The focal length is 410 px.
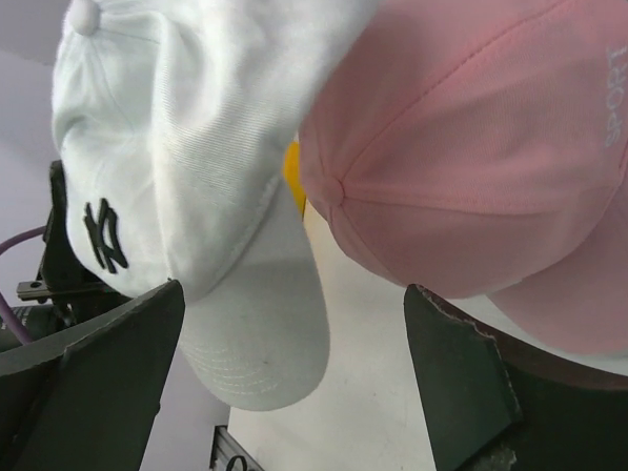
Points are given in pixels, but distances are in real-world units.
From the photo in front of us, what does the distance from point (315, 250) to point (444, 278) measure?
20.76 inches

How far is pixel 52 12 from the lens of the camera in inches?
28.67

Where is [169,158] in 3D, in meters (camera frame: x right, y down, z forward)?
(-0.049, -0.026, 0.140)

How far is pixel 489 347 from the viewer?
8.6cm

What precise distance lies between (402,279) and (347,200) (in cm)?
5.5

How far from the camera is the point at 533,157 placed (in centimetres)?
17.5

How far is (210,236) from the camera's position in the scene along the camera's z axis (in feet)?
0.470

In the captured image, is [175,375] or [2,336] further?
[175,375]

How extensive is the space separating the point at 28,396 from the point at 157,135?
0.326 feet

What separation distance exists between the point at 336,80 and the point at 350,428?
1.571 ft

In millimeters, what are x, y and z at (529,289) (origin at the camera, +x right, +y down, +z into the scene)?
(185, 47, 352)

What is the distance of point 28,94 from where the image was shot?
85.6 cm

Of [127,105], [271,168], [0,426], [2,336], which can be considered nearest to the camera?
[0,426]

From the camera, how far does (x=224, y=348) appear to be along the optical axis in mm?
175

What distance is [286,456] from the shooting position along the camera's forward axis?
0.679m

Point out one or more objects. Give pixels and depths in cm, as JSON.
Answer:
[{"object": "white cap", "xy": [185, 124], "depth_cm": 13.9}]

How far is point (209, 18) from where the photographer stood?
0.146 m

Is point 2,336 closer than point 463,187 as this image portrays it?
No
